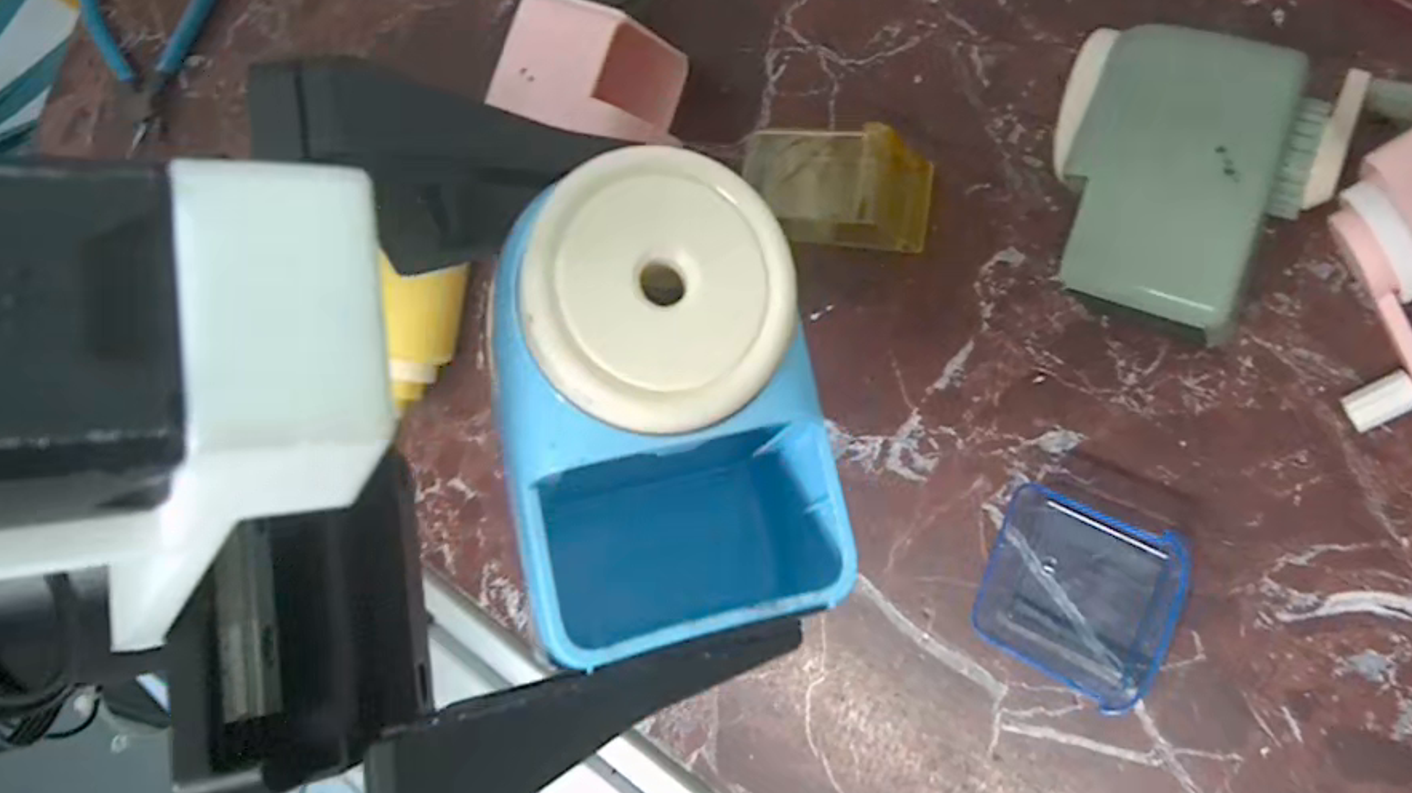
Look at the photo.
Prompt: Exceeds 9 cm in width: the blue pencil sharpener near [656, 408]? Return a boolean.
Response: false

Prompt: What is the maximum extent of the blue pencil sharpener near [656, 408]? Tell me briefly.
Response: Approximately 8.1 cm.

